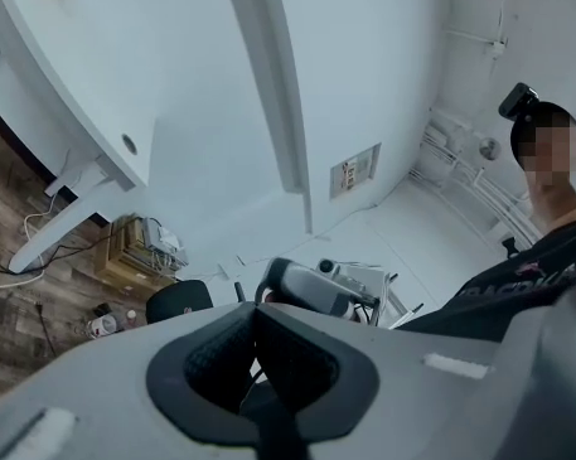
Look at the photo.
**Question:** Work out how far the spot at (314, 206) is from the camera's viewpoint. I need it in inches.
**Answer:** 64.4in

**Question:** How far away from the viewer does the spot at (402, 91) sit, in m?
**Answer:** 1.197m

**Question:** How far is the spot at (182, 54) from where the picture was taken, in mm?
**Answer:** 533mm

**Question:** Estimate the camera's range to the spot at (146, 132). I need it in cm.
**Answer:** 49.7cm

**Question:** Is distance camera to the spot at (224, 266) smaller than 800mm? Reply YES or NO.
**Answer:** NO

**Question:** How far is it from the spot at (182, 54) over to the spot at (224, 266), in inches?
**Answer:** 65.1in

